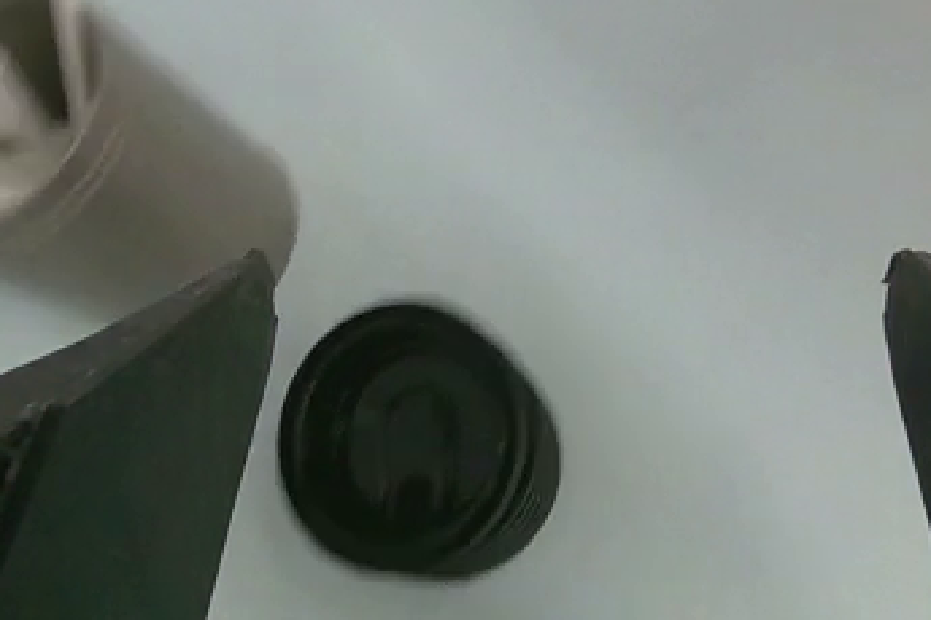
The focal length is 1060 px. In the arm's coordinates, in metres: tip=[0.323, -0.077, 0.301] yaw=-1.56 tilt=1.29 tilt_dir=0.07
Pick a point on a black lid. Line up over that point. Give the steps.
Black lid: pixel (419, 448)
Going straight down, the gripper lands at: (713, 492)
Offset right in the image ≈ -0.096 m
Offset up in the image ≈ 0.009 m
Image right, in the arm's axes = (cos(yaw), sin(yaw)) = (cos(-1.56), sin(-1.56)) = (0.011, -1.000)
Image up, in the arm's axes = (-sin(yaw), cos(yaw)) = (1.000, 0.011)
Move = offset right × image right + offset up × image up = -0.096 × (0.011, -1.000) + 0.009 × (1.000, 0.011) = (0.008, 0.096) m
New position = tip + move = (0.323, -0.077) + (0.008, 0.096) = (0.331, 0.019) m
Length of the move = √(0.008² + 0.096²) = 0.096 m
Lined up already (within 0.02 m)? 0.096 ≥ 0.02, so no
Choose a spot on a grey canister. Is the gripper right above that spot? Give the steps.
Grey canister: pixel (160, 192)
Going straight down, the gripper lands at: (713, 492)
Offset right in the image ≈ -0.190 m
Offset up in the image ≈ 0.098 m
Image right, in the arm's axes = (cos(yaw), sin(yaw)) = (cos(-1.56), sin(-1.56)) = (0.011, -1.000)
Image up, in the arm's axes = (-sin(yaw), cos(yaw)) = (1.000, 0.011)
Move = offset right × image right + offset up × image up = -0.190 × (0.011, -1.000) + 0.098 × (1.000, 0.011) = (0.096, 0.191) m
New position = tip + move = (0.323, -0.077) + (0.096, 0.191) = (0.419, 0.114) m
Length of the move = √(0.096² + 0.191²) = 0.214 m
Lined up (within 0.02 m)? 0.214 ≥ 0.02, so no
